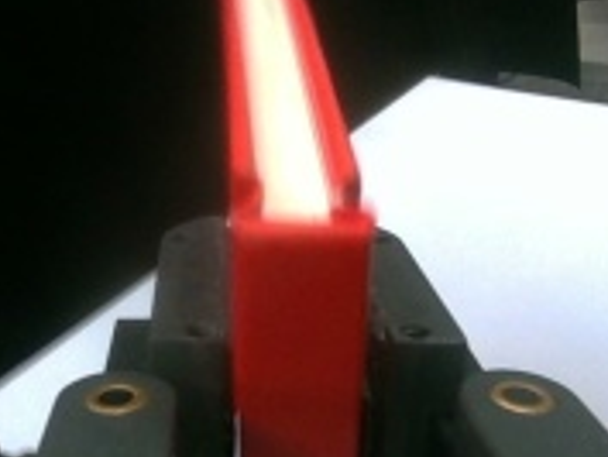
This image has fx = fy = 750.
point (x=331, y=1) range from camera = 1.48 meters
sensor-to-point (x=18, y=341) distance = 1.27 meters
measured depth of point (x=334, y=36) = 1.51 meters
point (x=376, y=410) depth estimate = 0.08 meters
point (x=589, y=249) camera distance = 0.40 meters
